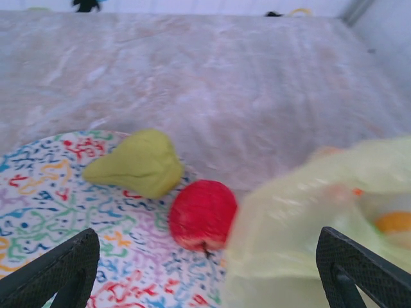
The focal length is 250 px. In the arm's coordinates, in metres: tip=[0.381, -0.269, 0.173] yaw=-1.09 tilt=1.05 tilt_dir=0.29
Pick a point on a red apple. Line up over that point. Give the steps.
Red apple: pixel (202, 215)
Going straight down, the gripper lands at: (153, 278)
Gap right in the image ≈ 0.030 m
Gap up in the image ≈ 0.044 m
Image right, in the arm's axes = (cos(yaw), sin(yaw)) = (cos(-1.09), sin(-1.09)) = (0.462, -0.887)
Image up, in the arm's axes = (-sin(yaw), cos(yaw)) = (0.887, 0.462)
Move = gap right × image right + gap up × image up = 0.030 × (0.462, -0.887) + 0.044 × (0.887, 0.462) = (0.053, -0.006) m
Goal = tip + move = (0.381, -0.269) + (0.053, -0.006) = (0.434, -0.275) m
Length of the move = √(0.053² + (-0.006)²) = 0.053 m
Lined up before the move (within 0.02 m)? 0.053 ≥ 0.02, so no
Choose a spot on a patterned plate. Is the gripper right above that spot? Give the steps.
Patterned plate: pixel (38, 199)
Going straight down, the gripper lands at: (153, 278)
Gap right in the image ≈ -0.111 m
Gap up in the image ≈ 0.062 m
Image right, in the arm's axes = (cos(yaw), sin(yaw)) = (cos(-1.09), sin(-1.09)) = (0.462, -0.887)
Image up, in the arm's axes = (-sin(yaw), cos(yaw)) = (0.887, 0.462)
Move = gap right × image right + gap up × image up = -0.111 × (0.462, -0.887) + 0.062 × (0.887, 0.462) = (0.004, 0.127) m
Goal = tip + move = (0.381, -0.269) + (0.004, 0.127) = (0.385, -0.142) m
Length of the move = √(0.004² + 0.127²) = 0.127 m
Lined up (within 0.02 m)? 0.127 ≥ 0.02, so no
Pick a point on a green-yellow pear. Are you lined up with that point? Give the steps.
Green-yellow pear: pixel (138, 162)
Going straight down, the gripper lands at: (153, 278)
Gap right in the image ≈ -0.028 m
Gap up in the image ≈ 0.083 m
Image right, in the arm's axes = (cos(yaw), sin(yaw)) = (cos(-1.09), sin(-1.09)) = (0.462, -0.887)
Image up, in the arm's axes = (-sin(yaw), cos(yaw)) = (0.887, 0.462)
Move = gap right × image right + gap up × image up = -0.028 × (0.462, -0.887) + 0.083 × (0.887, 0.462) = (0.061, 0.063) m
Goal = tip + move = (0.381, -0.269) + (0.061, 0.063) = (0.442, -0.206) m
Length of the move = √(0.061² + 0.063²) = 0.088 m
Lined up (within 0.02 m)? 0.088 ≥ 0.02, so no
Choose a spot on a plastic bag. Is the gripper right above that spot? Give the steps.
Plastic bag: pixel (302, 224)
Going straight down, the gripper lands at: (153, 278)
Gap right in the image ≈ 0.092 m
Gap up in the image ≈ 0.029 m
Image right, in the arm's axes = (cos(yaw), sin(yaw)) = (cos(-1.09), sin(-1.09)) = (0.462, -0.887)
Image up, in the arm's axes = (-sin(yaw), cos(yaw)) = (0.887, 0.462)
Move = gap right × image right + gap up × image up = 0.092 × (0.462, -0.887) + 0.029 × (0.887, 0.462) = (0.068, -0.068) m
Goal = tip + move = (0.381, -0.269) + (0.068, -0.068) = (0.449, -0.337) m
Length of the move = √(0.068² + (-0.068)²) = 0.096 m
Lined up (within 0.02 m)? 0.096 ≥ 0.02, so no
